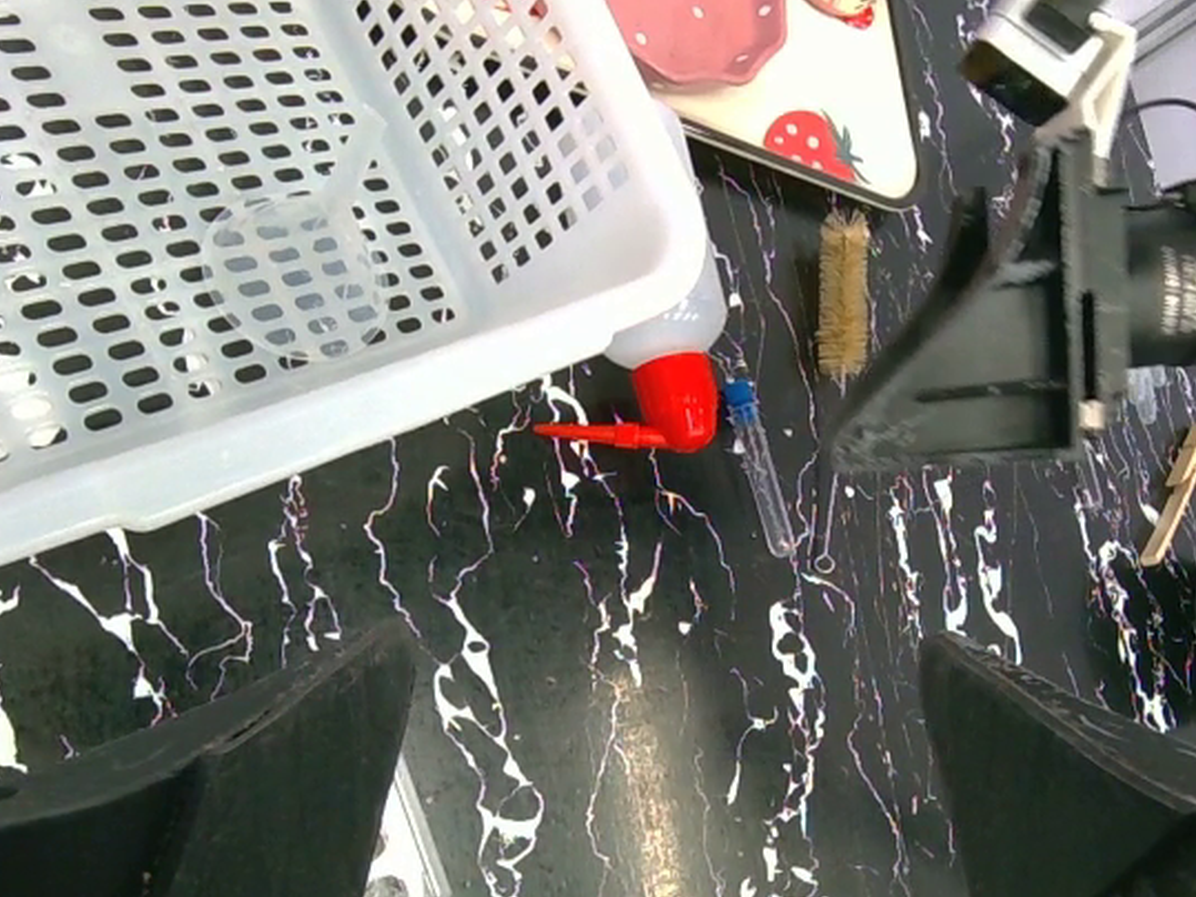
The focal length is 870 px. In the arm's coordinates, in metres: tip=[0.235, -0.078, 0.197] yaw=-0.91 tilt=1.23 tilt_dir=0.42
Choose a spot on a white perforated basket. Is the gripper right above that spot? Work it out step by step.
White perforated basket: pixel (526, 212)
Going straight down, the gripper lands at: (365, 716)
Error right in the picture ≈ 0.026 m
Error up in the picture ≈ 0.188 m
Picture right, in the arm's axes = (cos(yaw), sin(yaw)) = (cos(-0.91), sin(-0.91)) = (0.614, -0.790)
Picture up, in the arm's axes = (-sin(yaw), cos(yaw)) = (0.790, 0.614)
Move = error right × picture right + error up × picture up = 0.026 × (0.614, -0.790) + 0.188 × (0.790, 0.614) = (0.164, 0.095) m
Target = tip + move = (0.235, -0.078) + (0.164, 0.095) = (0.399, 0.017) m
Length of the move = √(0.164² + 0.095²) = 0.190 m
Lined up (within 0.02 m)? 0.190 ≥ 0.02, so no
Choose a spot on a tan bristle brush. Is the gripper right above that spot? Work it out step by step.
Tan bristle brush: pixel (842, 340)
Going straight down, the gripper lands at: (365, 716)
Error right in the picture ≈ 0.222 m
Error up in the picture ≈ 0.210 m
Picture right, in the arm's axes = (cos(yaw), sin(yaw)) = (cos(-0.91), sin(-0.91)) = (0.614, -0.790)
Picture up, in the arm's axes = (-sin(yaw), cos(yaw)) = (0.790, 0.614)
Move = error right × picture right + error up × picture up = 0.222 × (0.614, -0.790) + 0.210 × (0.790, 0.614) = (0.302, -0.046) m
Target = tip + move = (0.235, -0.078) + (0.302, -0.046) = (0.537, -0.124) m
Length of the move = √(0.302² + (-0.046)²) = 0.305 m
Lined up (within 0.02 m)? 0.305 ≥ 0.02, so no
